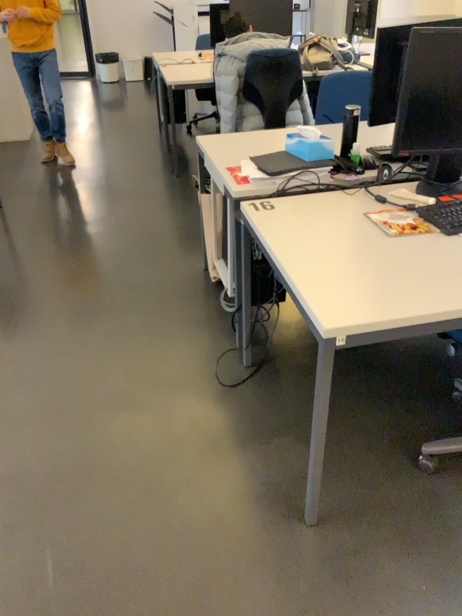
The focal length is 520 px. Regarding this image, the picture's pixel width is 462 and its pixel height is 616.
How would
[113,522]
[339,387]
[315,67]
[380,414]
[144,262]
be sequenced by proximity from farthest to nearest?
[315,67] → [144,262] → [339,387] → [380,414] → [113,522]

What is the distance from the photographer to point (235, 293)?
2.13 meters

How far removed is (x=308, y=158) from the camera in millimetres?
1963

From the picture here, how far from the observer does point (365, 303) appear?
1.24m

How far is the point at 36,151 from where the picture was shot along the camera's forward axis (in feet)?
16.3

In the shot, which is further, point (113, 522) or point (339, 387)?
point (339, 387)

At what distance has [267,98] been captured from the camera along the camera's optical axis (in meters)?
3.62

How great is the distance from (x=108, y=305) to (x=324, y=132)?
1.34 m

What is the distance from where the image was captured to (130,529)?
5.09 ft

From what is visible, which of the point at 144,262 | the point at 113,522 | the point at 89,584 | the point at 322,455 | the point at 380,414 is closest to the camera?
the point at 89,584

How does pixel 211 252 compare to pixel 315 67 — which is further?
pixel 315 67

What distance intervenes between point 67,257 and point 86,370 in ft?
3.68

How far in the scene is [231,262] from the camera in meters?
2.10

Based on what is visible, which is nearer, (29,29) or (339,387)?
(339,387)

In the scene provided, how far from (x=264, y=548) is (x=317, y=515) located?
0.19m

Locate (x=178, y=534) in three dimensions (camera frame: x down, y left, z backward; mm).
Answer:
(693, 154, -1536)

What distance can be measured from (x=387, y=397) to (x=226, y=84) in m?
2.68

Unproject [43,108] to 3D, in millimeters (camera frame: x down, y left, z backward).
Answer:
(-1628, 1575, -4355)

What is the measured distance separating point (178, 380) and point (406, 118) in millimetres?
1297

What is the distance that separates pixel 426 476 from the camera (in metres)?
1.69

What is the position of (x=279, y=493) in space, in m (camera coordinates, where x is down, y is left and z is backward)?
(0.61, -0.16, -1.65)

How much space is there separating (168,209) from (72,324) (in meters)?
1.45

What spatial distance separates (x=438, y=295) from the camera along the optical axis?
4.17 feet
